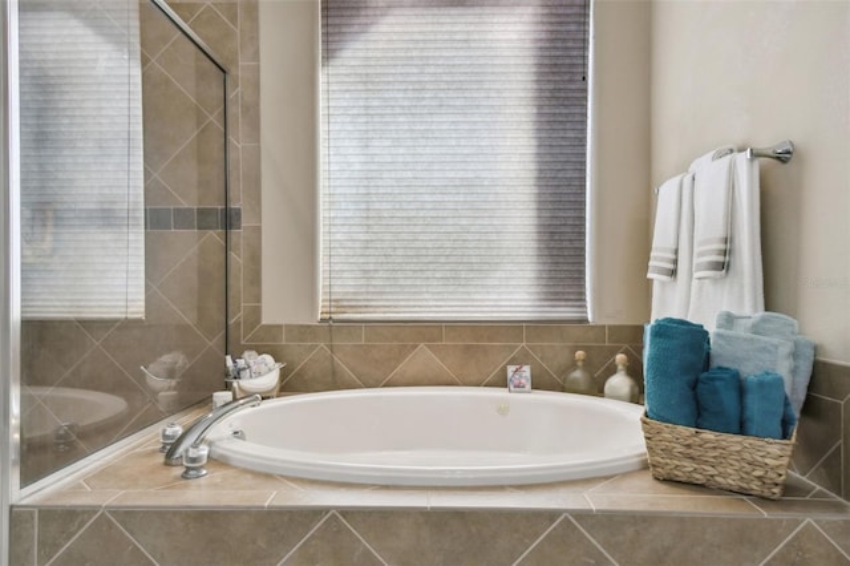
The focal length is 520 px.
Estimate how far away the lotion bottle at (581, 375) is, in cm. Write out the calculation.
Edges: (579, 350), (579, 393)
True span ≈ 16.8 cm
Span in pixels = 393 - 350 = 43 px
Distance = focal length * true span / span in pixels = 520 * 16.8 / 43 = 203.2 cm
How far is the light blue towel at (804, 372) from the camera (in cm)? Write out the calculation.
Edges: (803, 336), (798, 418)
True span ≈ 18.1 cm
Span in pixels = sqrt((803 - 798)^2 + (418 - 336)^2) = 82 px
Distance = focal length * true span / span in pixels = 520 * 18.1 / 82 = 114.8 cm
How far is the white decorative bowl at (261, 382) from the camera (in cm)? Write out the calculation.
Edges: (232, 387), (284, 366)
True span ≈ 20.2 cm
Span in pixels = sqrt((284 - 232)^2 + (387 - 366)^2) = 56 px
Distance = focal length * true span / span in pixels = 520 * 20.2 / 56 = 187.6 cm
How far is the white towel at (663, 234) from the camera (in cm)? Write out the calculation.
Edges: (671, 177), (661, 280)
True span ≈ 34.5 cm
Span in pixels = sqrt((671 - 661)^2 + (280 - 177)^2) = 103 px
Distance = focal length * true span / span in pixels = 520 * 34.5 / 103 = 174.2 cm
